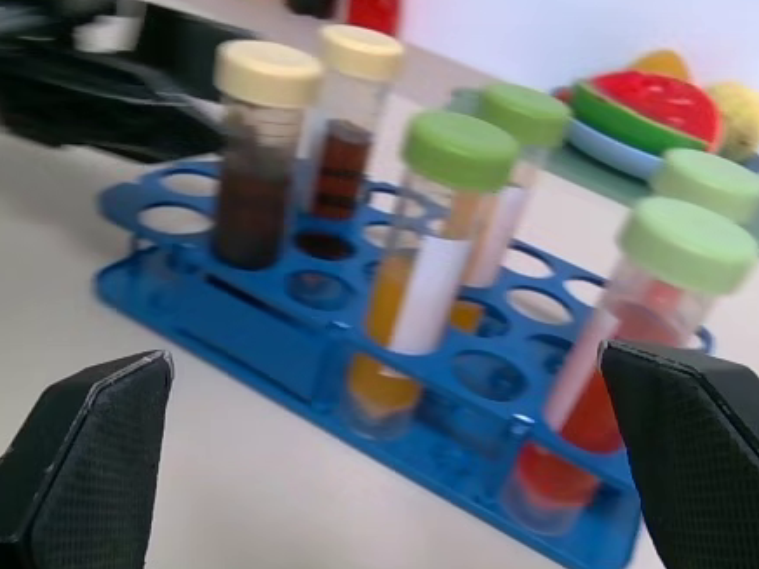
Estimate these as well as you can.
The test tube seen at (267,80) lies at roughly 8.5 in from the camera.
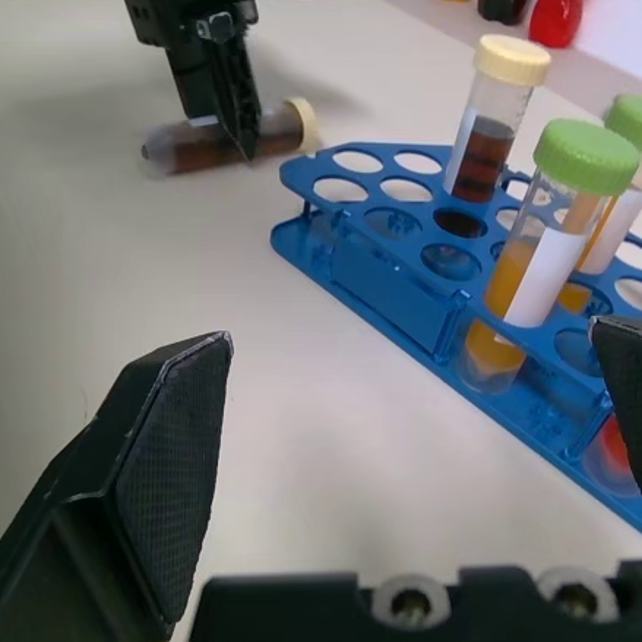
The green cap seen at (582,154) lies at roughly 7.4 in from the camera.
